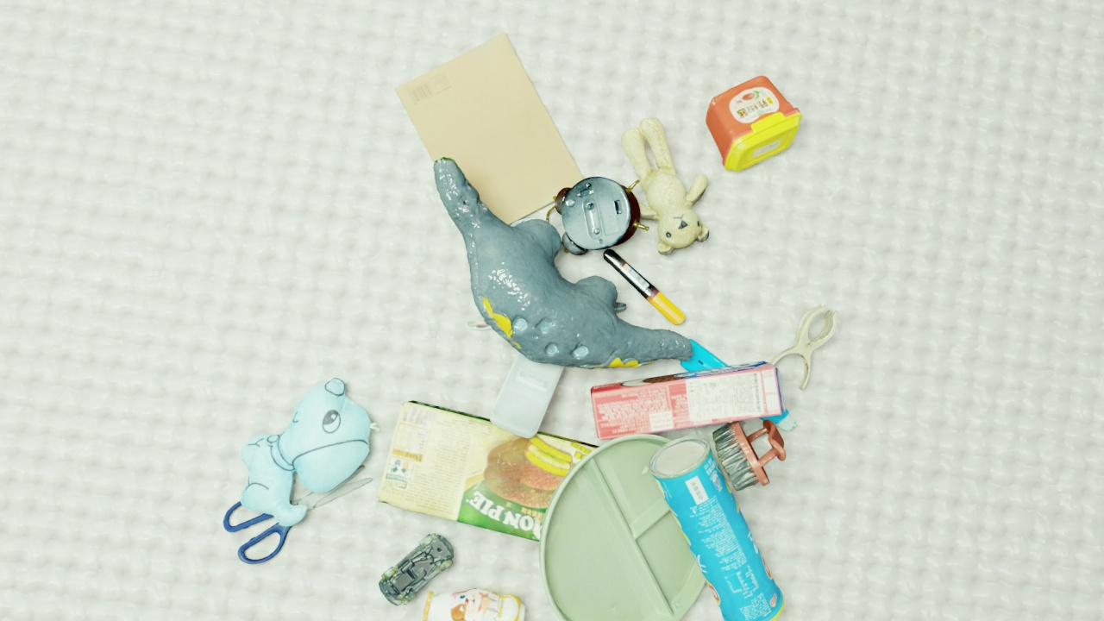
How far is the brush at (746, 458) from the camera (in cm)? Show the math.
Opposite edges: (716, 454), (785, 454)
Real size across the line of sight: about 7.4 cm
Size in the image = 785 - 716 = 69 px
Focal length: about 790 px
Distance from the camera = focal length * real size / size in the image = 790 * 7.4 / 69 = 84.7 cm
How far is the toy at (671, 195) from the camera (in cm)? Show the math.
Opposite edges: (653, 117), (686, 247)
Real size across the line of sight: about 15.5 cm
Size in the image = sqrt((686 - 653)^2 + (247 - 117)^2) = 134 px
Distance from the camera = focal length * real size / size in the image = 790 * 15.5 / 134 = 91.4 cm
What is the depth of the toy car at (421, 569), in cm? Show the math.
Opposite edges: (385, 598), (449, 542)
Real size across the line of sight: about 9.5 cm
Size in the image = sqrt((449 - 385)^2 + (598 - 542)^2) = 85 px
Distance from the camera = focal length * real size / size in the image = 790 * 9.5 / 85 = 88.3 cm
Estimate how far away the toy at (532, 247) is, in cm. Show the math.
Opposite edges: (440, 159), (680, 359)
Real size across the line of sight: about 34.1 cm
Size in the image = sqrt((680 - 440)^2 + (359 - 159)^2) = 312 px
Distance from the camera = focal length * real size / size in the image = 790 * 34.1 / 312 = 86.3 cm
